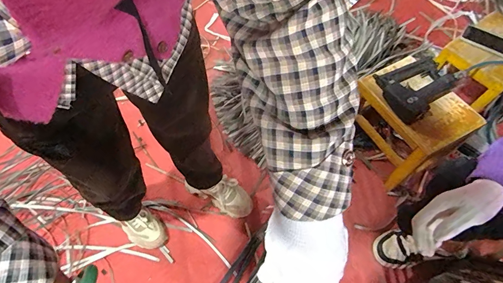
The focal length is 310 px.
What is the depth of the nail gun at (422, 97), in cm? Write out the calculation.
Edge pixels: (401, 120), (454, 73)
Actual size ≈ 19.4 cm
Size in pixels = √((454 − 401)² + (120 − 73)²) = 71 px
Depth = focal length × actual size ÷ size in pixels = 310 × 19.4 ÷ 71 = 84.7 cm
